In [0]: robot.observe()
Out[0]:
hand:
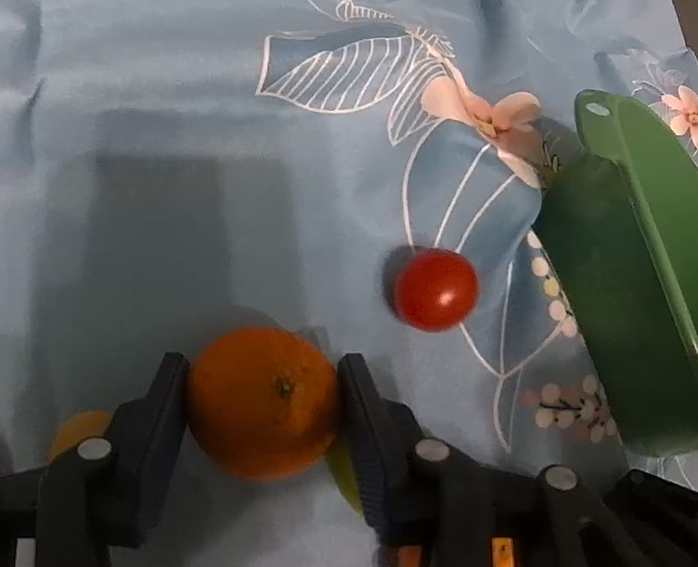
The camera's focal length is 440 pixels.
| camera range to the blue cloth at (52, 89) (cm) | 10.6 |
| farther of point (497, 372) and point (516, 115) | point (516, 115) |
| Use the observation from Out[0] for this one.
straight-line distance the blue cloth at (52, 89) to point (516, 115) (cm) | 23.0 |
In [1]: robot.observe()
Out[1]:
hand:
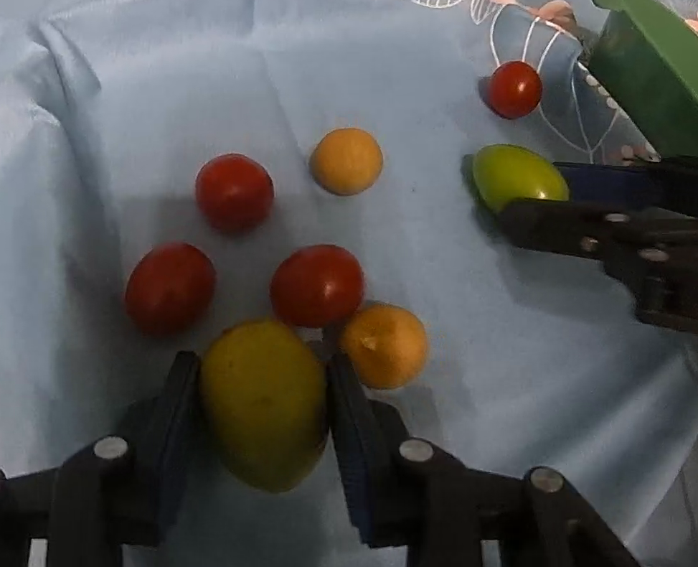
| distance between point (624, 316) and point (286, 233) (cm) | 15.8 |
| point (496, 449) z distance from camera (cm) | 13.9 |
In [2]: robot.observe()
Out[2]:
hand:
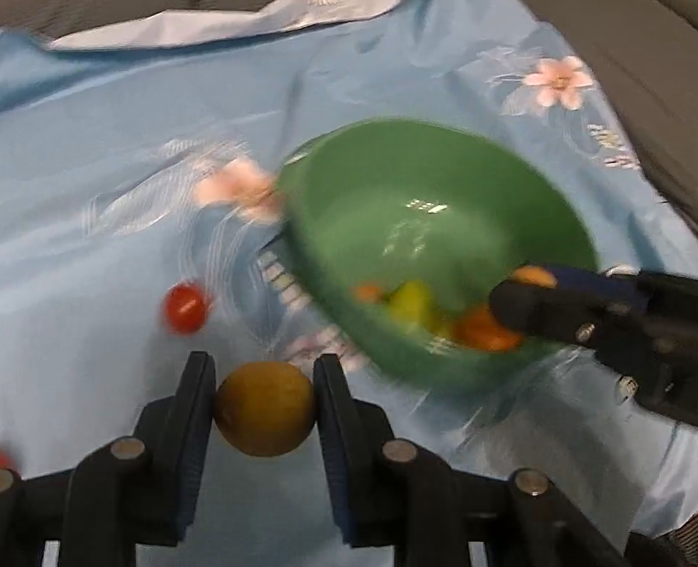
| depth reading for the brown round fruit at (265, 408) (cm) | 10.3 |
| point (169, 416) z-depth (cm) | 8.6 |
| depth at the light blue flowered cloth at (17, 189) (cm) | 28.1 |
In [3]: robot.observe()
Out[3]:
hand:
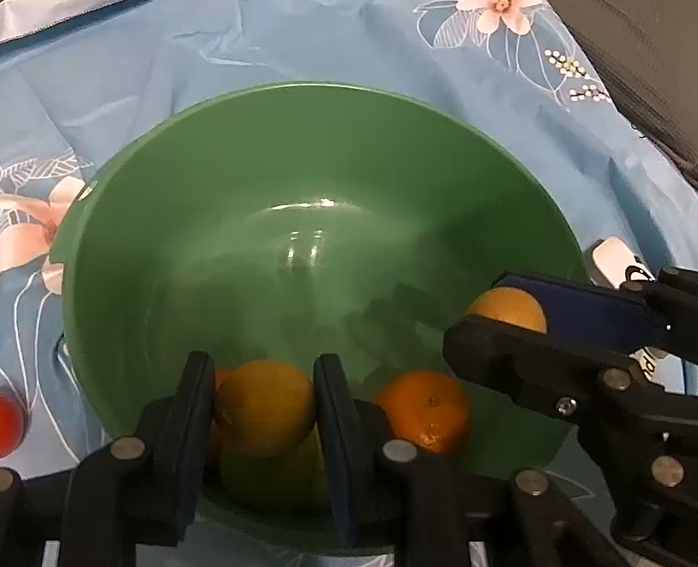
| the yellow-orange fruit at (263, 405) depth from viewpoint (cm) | 10.5 |
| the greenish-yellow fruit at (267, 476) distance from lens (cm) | 12.1 |
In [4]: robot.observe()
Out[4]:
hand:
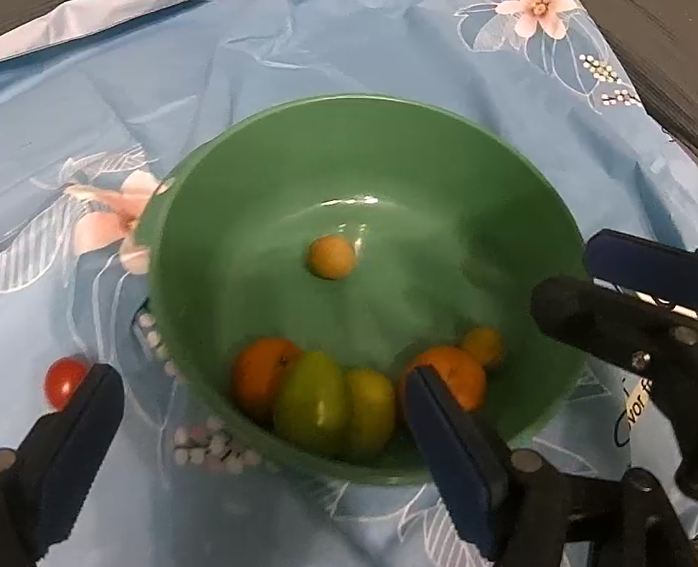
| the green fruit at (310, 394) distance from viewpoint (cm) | 16.9 |
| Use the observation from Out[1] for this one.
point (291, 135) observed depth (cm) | 17.5 |
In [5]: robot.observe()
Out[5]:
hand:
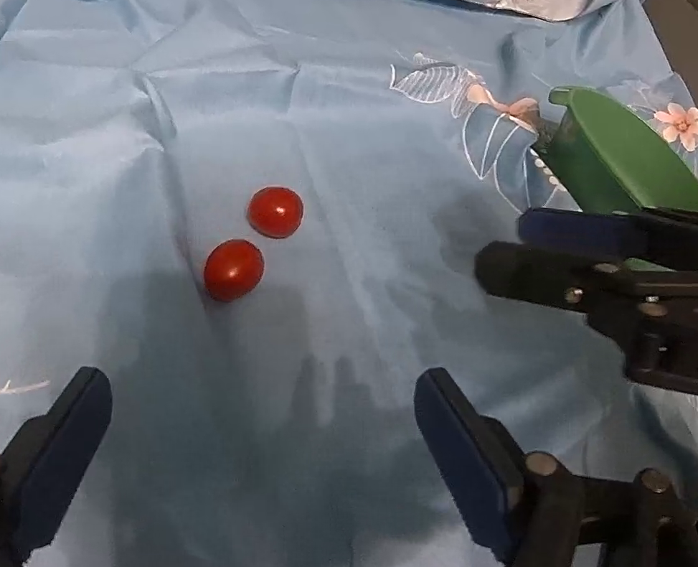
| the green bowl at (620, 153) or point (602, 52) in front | green bowl at (620, 153) |
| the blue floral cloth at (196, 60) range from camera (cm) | 25.7 |
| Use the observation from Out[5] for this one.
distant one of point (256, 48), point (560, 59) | point (560, 59) |
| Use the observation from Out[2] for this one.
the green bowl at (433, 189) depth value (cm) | 35.6 |
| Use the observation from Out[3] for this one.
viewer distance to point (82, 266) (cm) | 13.2 |
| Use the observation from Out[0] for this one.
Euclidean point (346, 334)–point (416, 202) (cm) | 6.4 |
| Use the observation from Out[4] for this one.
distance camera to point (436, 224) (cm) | 28.2 |
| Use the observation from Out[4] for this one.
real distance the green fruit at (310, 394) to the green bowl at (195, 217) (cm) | 10.4 |
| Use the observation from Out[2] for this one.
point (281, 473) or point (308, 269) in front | point (281, 473) |
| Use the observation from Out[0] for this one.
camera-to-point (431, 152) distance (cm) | 18.0 |
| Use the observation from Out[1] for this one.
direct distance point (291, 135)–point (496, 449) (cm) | 14.5 |
